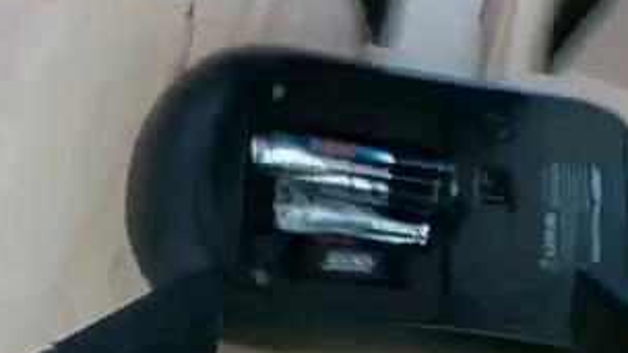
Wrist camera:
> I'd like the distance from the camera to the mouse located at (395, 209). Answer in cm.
around 12.6 centimeters
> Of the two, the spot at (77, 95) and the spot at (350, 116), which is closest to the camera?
the spot at (350, 116)
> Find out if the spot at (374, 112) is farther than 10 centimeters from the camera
yes
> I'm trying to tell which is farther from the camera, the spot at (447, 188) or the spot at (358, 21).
the spot at (358, 21)
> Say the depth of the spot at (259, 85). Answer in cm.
around 12.8 centimeters
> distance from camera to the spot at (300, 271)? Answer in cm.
around 12.1 centimeters
